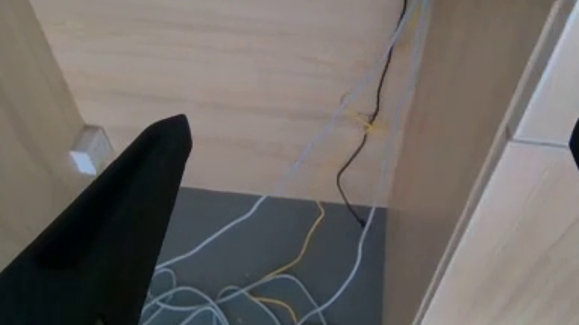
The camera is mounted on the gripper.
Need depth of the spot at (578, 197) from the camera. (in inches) Looks like 15.8 inches.
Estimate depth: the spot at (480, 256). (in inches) 19.7 inches.
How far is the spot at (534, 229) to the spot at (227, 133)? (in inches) The distance is about 34.6 inches.
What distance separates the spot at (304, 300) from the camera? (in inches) Roughly 47.6 inches from the viewpoint.
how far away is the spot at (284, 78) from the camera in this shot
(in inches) Close to 42.2 inches.
